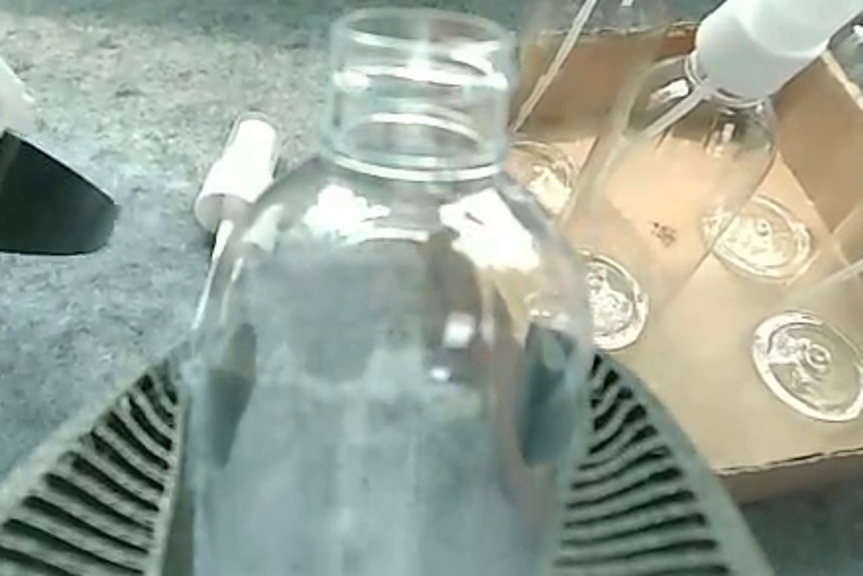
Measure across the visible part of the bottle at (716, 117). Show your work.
Real span ≈ 3.7 cm
Edges: (648, 71), (773, 156)
Span in the image = sqrt((773 - 648)^2 + (156 - 71)^2) = 151 px
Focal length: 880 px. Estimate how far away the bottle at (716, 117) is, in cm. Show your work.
Distance = focal length * real span / span in the image = 880 * 3.7 / 151 = 21.6 cm
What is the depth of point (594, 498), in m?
0.096
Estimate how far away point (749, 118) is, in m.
0.210
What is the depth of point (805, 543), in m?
0.244
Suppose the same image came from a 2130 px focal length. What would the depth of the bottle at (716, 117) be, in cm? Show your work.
Distance = focal length * real span / span in the image = 2130 * 3.7 / 151 = 52.2 cm
